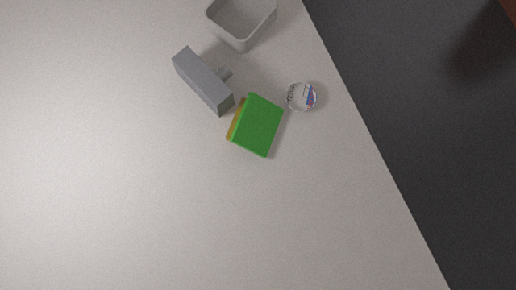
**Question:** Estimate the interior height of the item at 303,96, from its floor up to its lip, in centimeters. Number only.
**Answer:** 1.4

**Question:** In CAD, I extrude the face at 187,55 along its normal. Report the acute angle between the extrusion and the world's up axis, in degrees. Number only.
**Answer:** 0

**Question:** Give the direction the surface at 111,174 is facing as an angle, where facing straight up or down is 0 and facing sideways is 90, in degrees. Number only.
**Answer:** 0

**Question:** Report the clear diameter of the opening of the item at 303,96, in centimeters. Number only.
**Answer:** 7.3

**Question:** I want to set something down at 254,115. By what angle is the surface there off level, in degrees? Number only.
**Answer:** 29

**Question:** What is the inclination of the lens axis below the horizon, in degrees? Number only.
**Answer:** 76

